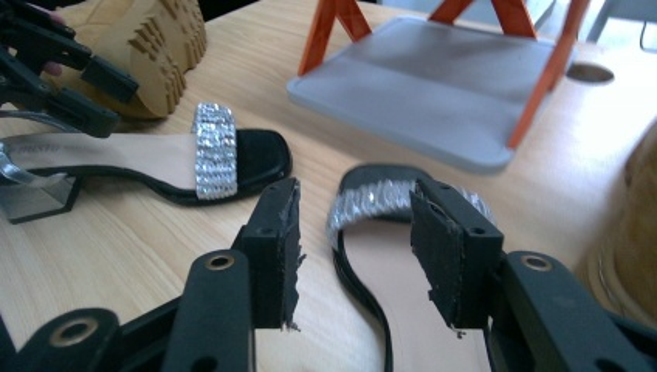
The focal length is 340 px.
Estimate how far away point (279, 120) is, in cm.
34.7
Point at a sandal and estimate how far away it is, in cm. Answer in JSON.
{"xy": [242, 157], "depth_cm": 27.9}
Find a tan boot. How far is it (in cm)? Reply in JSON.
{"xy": [144, 34], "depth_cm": 33.2}
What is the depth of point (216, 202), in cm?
27.2
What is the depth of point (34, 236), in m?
0.261
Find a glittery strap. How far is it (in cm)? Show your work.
Position in the image: (213, 127)
Endpoints: (197, 151), (236, 149)
Size in pixels = sqrt((236 - 197)^2 + (151 - 149)^2) = 39 px
True size: about 2.9 cm
Distance = focal length * true size / size in pixels = 340 * 2.9 / 39 = 25.3 cm
